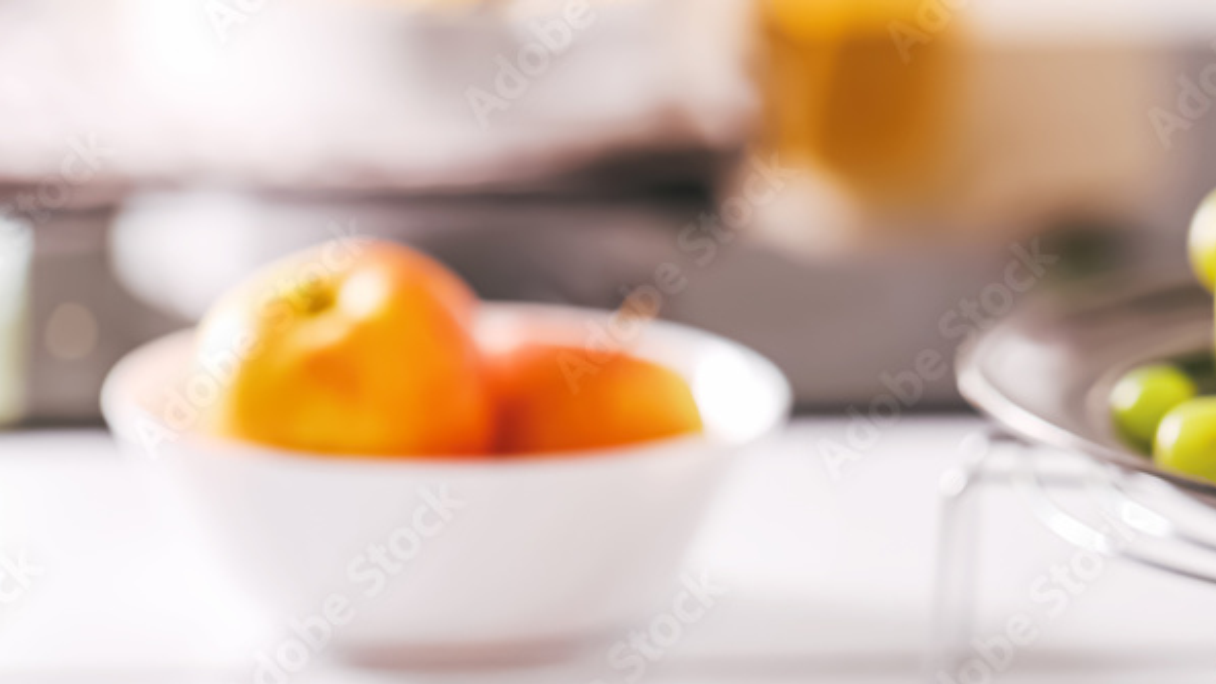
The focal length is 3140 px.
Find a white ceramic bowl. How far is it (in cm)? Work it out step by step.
Position in the image: (461, 508)
Edges: (128, 452), (781, 422)
Size in the image = sqrt((781 - 128)**2 + (452 - 422)**2) = 654 px
True size ~ 19.0 cm
Distance = focal length * true size / size in the image = 3140 * 19.0 / 654 = 91.2 cm
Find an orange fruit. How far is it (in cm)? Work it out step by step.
Position in the image: (350, 356)
Edges: (198, 337), (485, 370)
Size in the image = sqrt((485 - 198)**2 + (370 - 337)**2) = 289 px
True size ~ 8.4 cm
Distance = focal length * true size / size in the image = 3140 * 8.4 / 289 = 91.3 cm
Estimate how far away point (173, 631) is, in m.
0.98
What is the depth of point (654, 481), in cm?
91.0
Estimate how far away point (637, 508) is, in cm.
91.4
